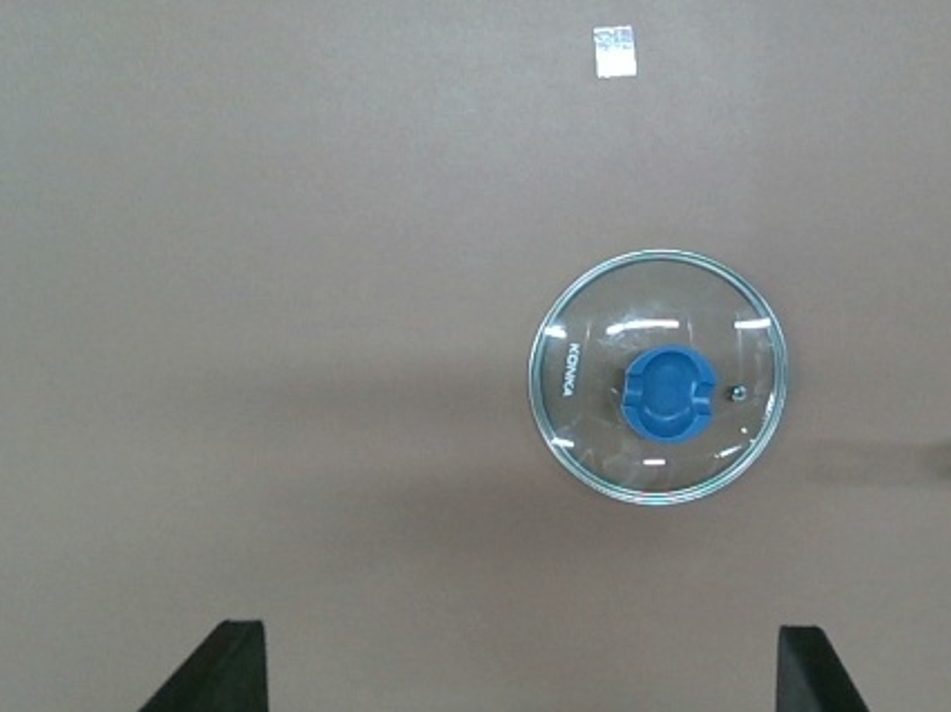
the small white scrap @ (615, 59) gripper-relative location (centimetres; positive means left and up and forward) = [-3, +19, +40]
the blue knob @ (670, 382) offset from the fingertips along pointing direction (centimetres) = 37
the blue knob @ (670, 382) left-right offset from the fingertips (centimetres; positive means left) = -7
